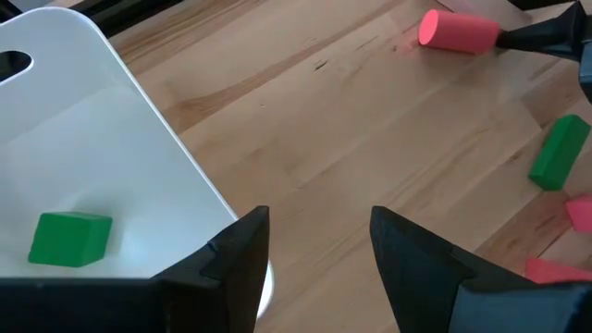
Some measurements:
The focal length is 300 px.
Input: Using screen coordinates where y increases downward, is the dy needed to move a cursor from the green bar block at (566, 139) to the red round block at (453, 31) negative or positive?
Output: negative
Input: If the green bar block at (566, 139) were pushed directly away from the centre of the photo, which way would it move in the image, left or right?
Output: right
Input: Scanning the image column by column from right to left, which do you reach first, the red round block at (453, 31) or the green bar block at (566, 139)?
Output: the green bar block
